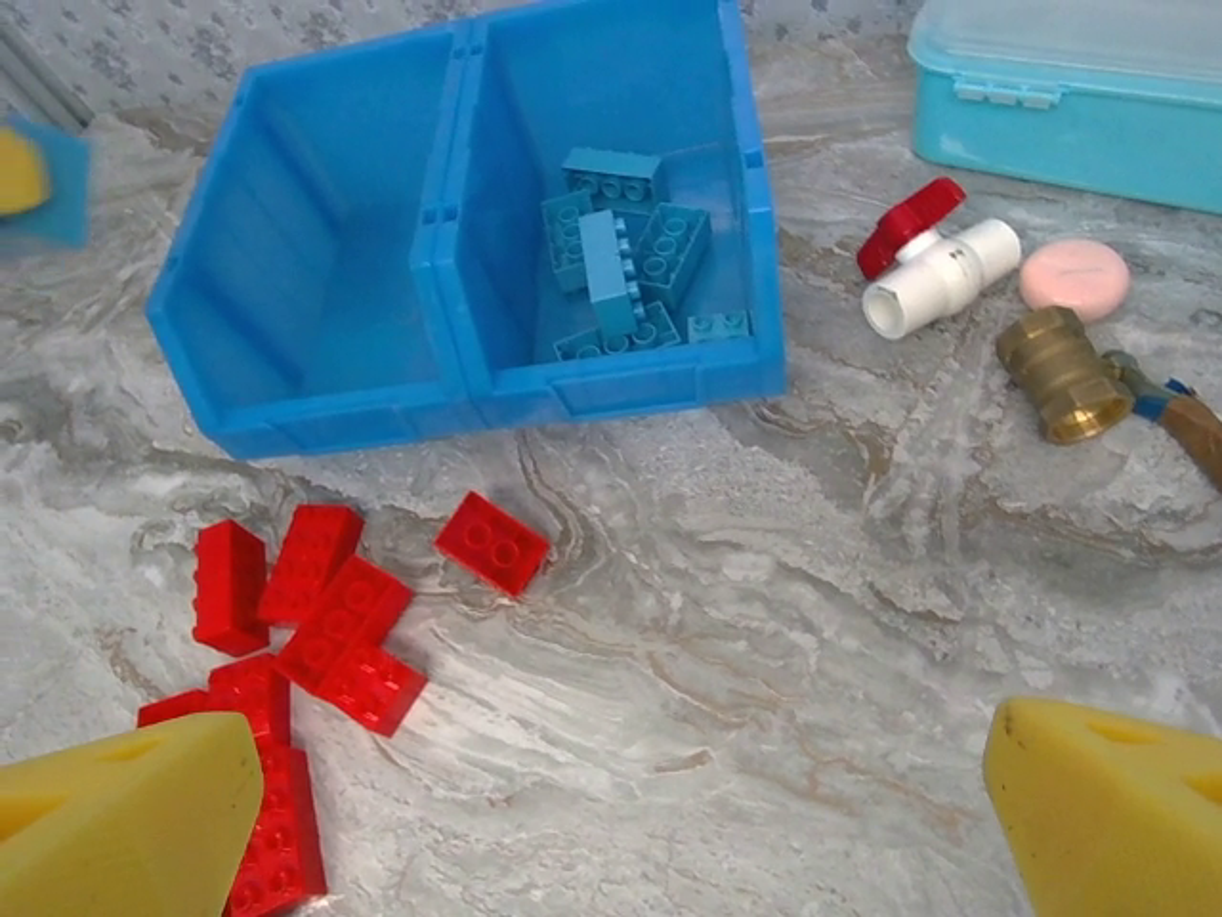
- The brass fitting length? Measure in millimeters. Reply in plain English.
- In the real world, the longest dimension of the brass fitting is about 62 mm.
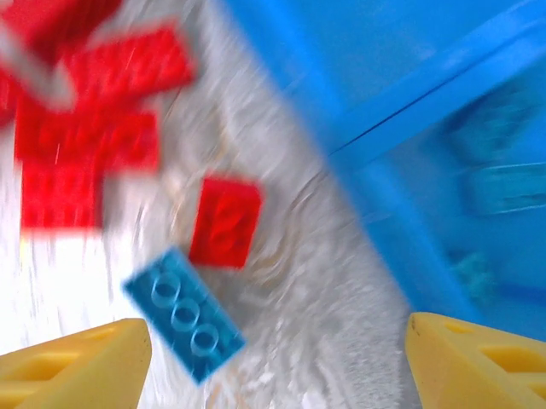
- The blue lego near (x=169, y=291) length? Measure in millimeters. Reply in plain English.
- In the real world, the longest dimension of the blue lego near (x=169, y=291) is about 62 mm.
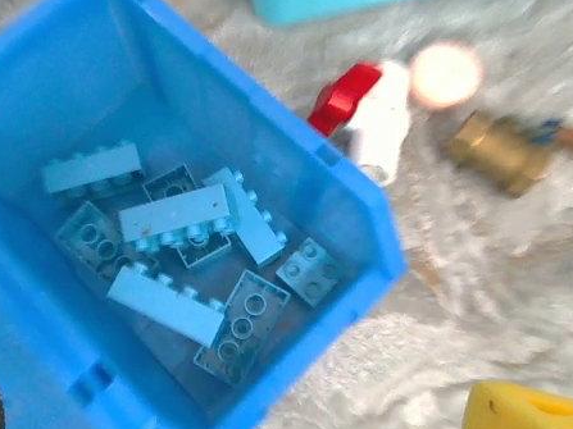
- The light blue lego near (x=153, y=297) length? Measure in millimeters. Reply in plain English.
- In the real world, the longest dimension of the light blue lego near (x=153, y=297) is about 63 mm.
